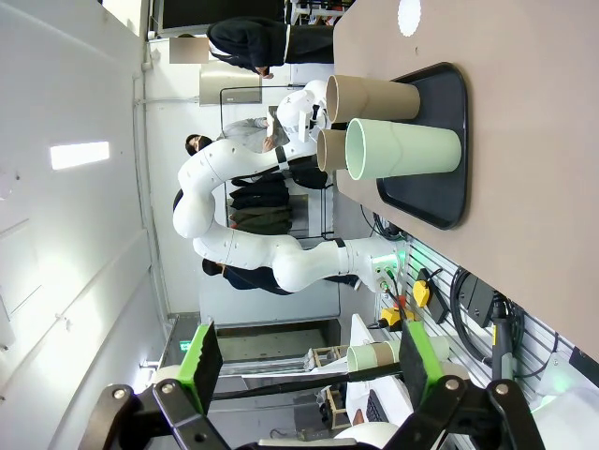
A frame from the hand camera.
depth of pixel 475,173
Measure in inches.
It's roughly 17.0 in from the lens.
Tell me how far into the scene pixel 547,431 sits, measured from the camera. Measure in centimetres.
Estimated at 31.3 cm.
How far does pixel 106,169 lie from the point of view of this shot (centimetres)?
The depth is 328.3 cm.
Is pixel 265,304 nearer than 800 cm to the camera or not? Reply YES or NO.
YES
